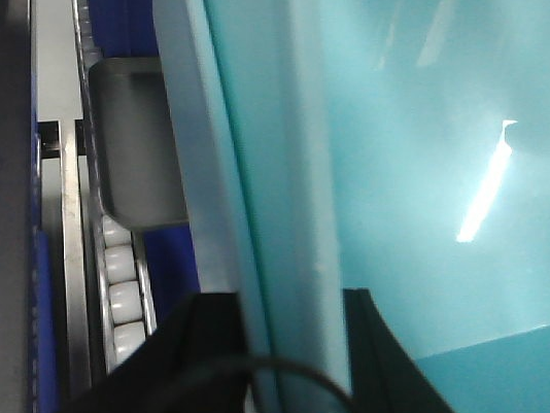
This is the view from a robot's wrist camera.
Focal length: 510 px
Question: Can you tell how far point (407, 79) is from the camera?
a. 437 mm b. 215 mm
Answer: b.

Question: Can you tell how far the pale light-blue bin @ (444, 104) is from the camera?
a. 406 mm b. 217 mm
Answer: b.

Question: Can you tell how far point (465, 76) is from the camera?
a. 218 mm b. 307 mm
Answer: a.

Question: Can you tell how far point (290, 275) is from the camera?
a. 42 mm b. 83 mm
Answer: b.

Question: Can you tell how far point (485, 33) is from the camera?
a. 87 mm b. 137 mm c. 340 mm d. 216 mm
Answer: d.

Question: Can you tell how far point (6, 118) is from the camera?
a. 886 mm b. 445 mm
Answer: b.

